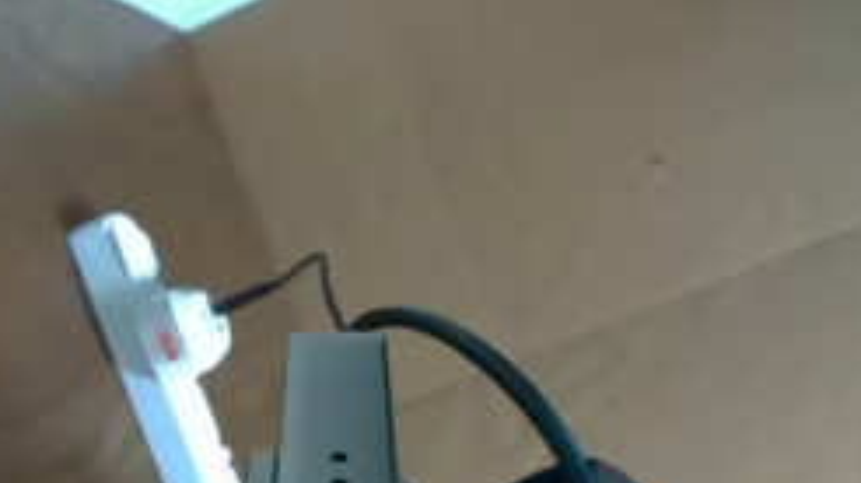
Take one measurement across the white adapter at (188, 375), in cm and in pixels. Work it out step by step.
Physical span: about 5.4 cm
Opposite edges: (132, 399), (219, 363)
Apparent span = sqrt((219 - 132)^2 + (399 - 363)^2) = 94 px
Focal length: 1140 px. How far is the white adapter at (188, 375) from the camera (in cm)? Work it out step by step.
Depth = focal length * physical span / apparent span = 1140 * 5.4 / 94 = 65.5 cm
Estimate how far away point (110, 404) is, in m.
0.638
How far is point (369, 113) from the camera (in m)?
1.066
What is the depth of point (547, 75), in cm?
103.0
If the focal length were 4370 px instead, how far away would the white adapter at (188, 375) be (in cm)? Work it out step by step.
Depth = focal length * physical span / apparent span = 4370 * 5.4 / 94 = 251.0 cm
